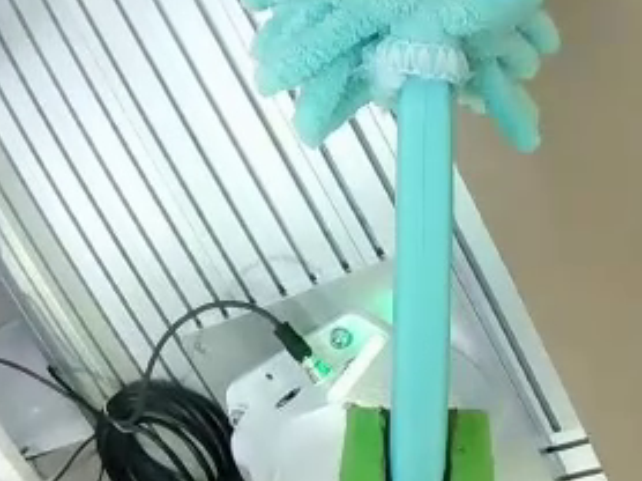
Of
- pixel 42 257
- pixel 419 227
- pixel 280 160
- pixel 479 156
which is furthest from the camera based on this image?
pixel 42 257

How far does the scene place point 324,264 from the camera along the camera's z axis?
2.045ft

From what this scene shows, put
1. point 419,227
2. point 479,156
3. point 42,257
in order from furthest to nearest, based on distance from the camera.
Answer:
1. point 42,257
2. point 479,156
3. point 419,227

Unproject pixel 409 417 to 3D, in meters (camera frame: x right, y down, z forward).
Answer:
(0.015, 0.031, 0.144)

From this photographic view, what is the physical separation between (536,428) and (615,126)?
35.2 centimetres

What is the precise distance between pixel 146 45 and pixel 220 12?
70mm

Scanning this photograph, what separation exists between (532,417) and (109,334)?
38.0 centimetres

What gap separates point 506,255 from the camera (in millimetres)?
401

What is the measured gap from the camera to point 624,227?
369mm

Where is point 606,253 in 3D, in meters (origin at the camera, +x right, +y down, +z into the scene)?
(0.133, 0.006, 0.379)

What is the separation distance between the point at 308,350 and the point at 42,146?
281 millimetres

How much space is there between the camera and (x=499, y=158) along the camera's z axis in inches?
14.98

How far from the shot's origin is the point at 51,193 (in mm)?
698

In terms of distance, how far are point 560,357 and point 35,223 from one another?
0.489 m

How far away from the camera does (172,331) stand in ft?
2.363

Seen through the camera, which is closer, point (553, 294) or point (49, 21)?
point (553, 294)

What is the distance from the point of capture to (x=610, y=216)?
0.370m

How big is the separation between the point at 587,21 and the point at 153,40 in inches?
13.70

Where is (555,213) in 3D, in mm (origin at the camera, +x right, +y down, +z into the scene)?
(109, -12, 381)

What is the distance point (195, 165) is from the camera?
0.629 m

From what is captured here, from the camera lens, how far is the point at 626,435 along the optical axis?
1.371ft

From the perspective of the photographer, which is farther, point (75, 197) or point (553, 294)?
point (75, 197)

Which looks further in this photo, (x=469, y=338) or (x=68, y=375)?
(x=68, y=375)
